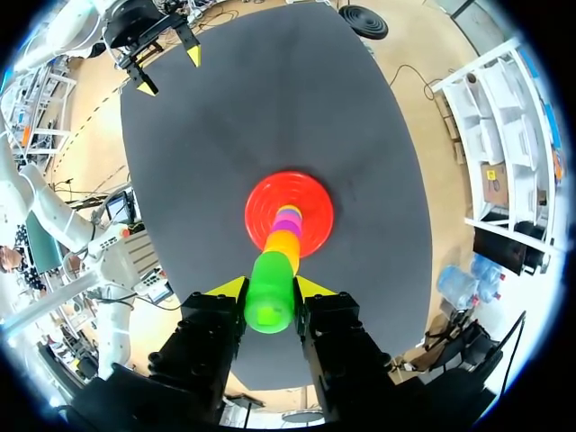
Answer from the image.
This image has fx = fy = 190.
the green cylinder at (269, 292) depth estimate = 10.4 cm
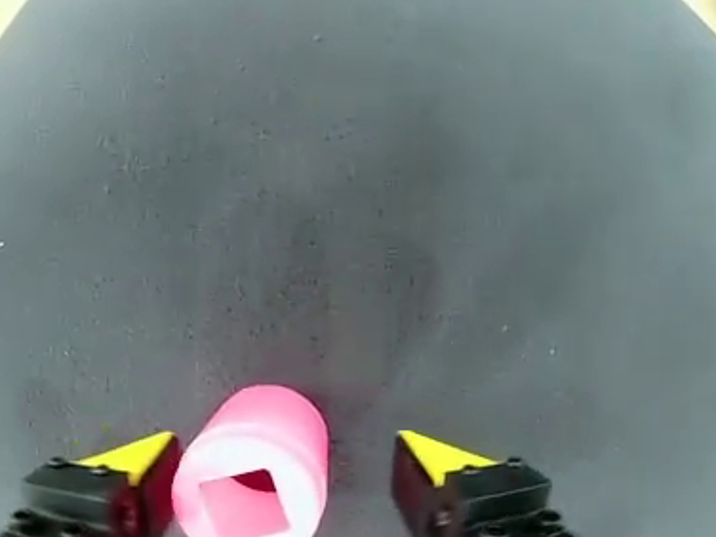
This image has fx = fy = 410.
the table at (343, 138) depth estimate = 13.8 cm
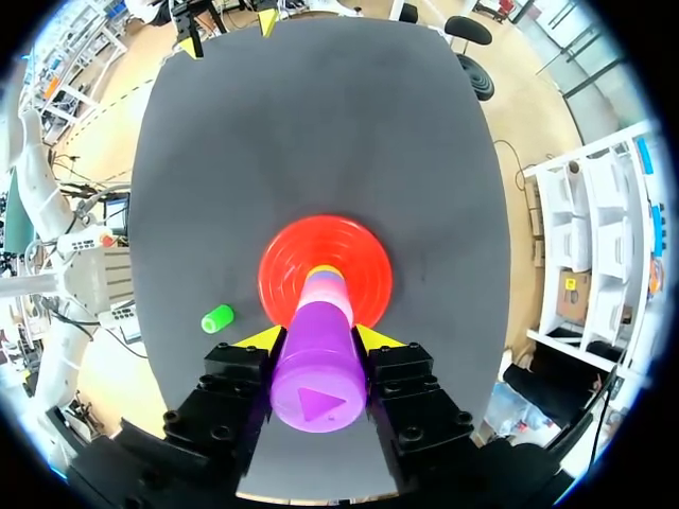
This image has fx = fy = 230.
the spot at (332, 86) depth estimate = 29.1 cm
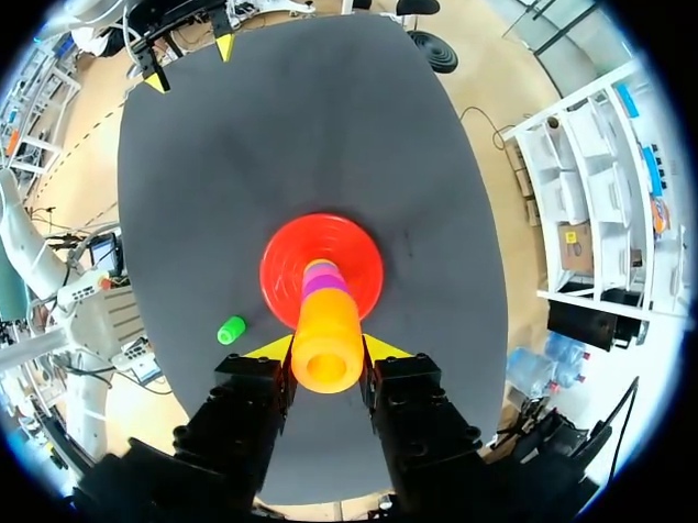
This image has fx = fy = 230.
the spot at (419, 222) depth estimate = 34.2 cm
